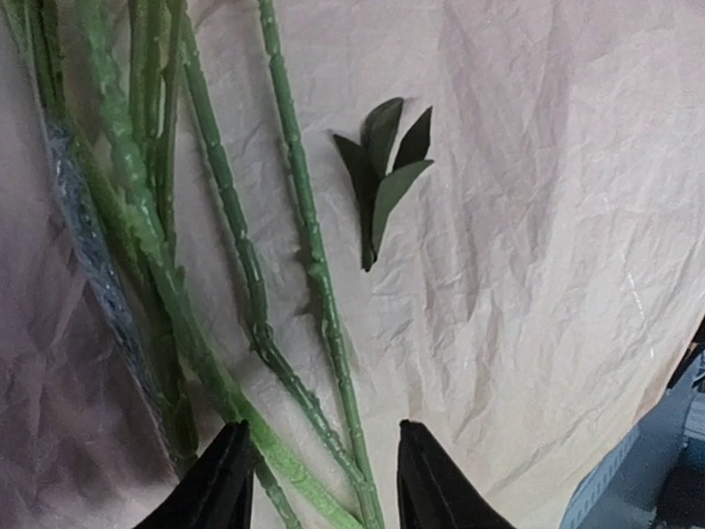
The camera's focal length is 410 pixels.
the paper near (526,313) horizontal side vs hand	right
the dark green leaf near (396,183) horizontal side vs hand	right
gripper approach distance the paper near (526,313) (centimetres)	5.2
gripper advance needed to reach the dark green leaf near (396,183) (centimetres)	5.0
